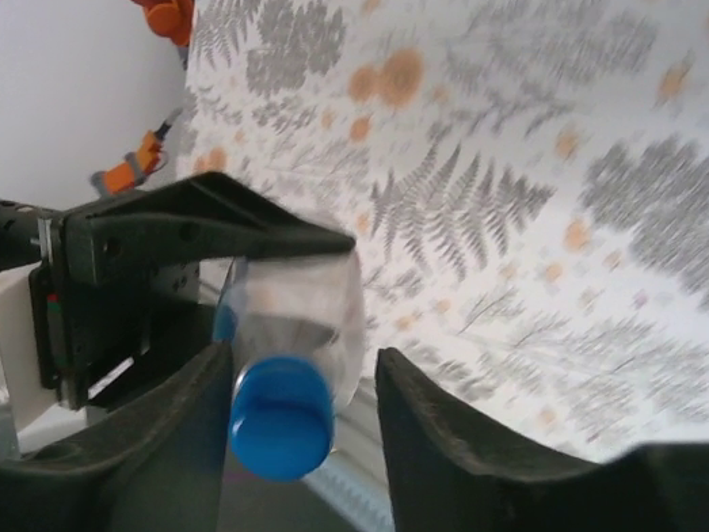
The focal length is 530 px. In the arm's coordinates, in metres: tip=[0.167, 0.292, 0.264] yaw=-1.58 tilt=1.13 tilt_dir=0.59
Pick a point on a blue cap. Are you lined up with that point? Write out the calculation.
Blue cap: at (281, 415)
Spot straight below the gripper: (635, 312)
Offset right in the picture: about -0.001 m
Offset up in the picture: about -0.016 m
Picture right, in the arm's axes = (cos(yaw), sin(yaw)) = (cos(-1.58), sin(-1.58)) = (-0.009, -1.000)
Picture up, in the arm's axes = (-sin(yaw), cos(yaw)) = (1.000, -0.009)
Move = offset right * picture right + offset up * picture up = -0.001 * (-0.009, -1.000) + (-0.016) * (1.000, -0.009) = (-0.016, 0.001) m
New position = tip + move = (0.167, 0.292) + (-0.016, 0.001) = (0.151, 0.293) m
Length of the move = sqrt((-0.016)^2 + 0.001^2) = 0.016 m
Lined up (within 0.02 m)? 0.016 < 0.02, so yes
